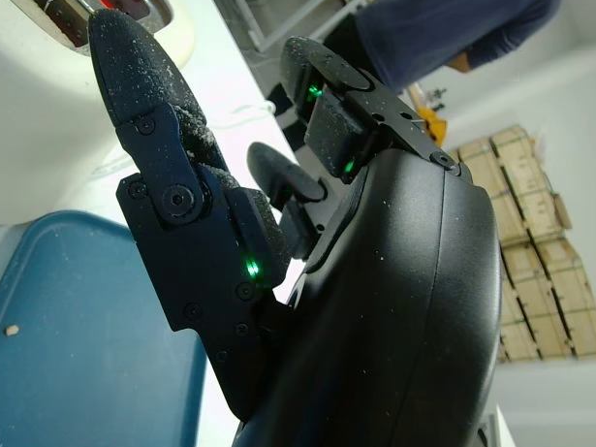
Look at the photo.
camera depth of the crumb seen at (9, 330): 18 cm
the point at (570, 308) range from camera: 276 cm
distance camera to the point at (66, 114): 12 cm
